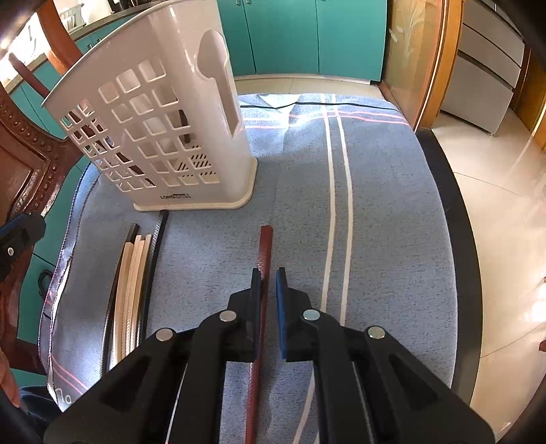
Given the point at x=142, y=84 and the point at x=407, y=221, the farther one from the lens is the point at x=407, y=221.
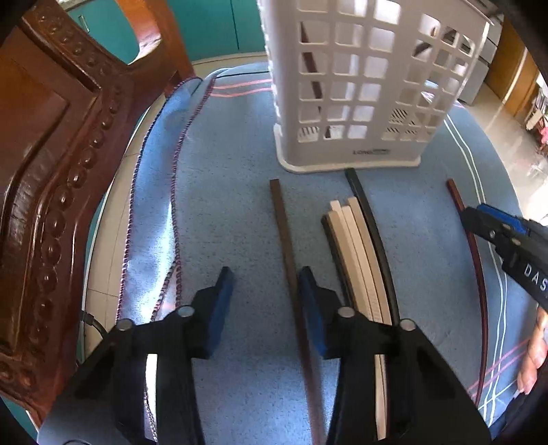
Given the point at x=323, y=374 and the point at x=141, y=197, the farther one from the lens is the point at x=141, y=197.
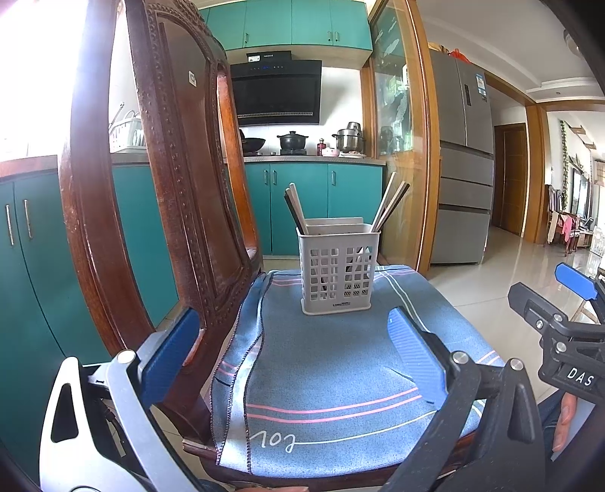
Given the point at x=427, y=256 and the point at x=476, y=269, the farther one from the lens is the point at x=476, y=269.
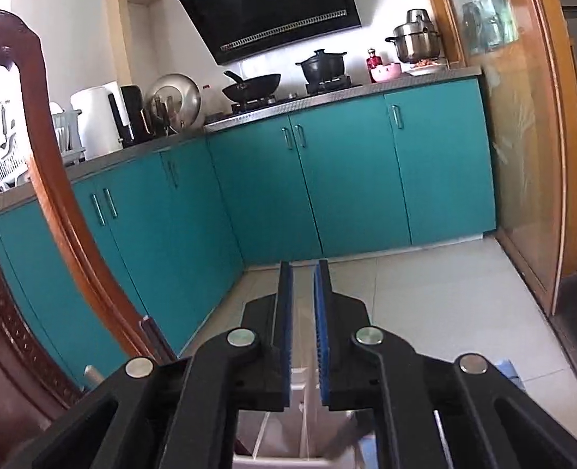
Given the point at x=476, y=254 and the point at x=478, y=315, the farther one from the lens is the point at x=476, y=254.
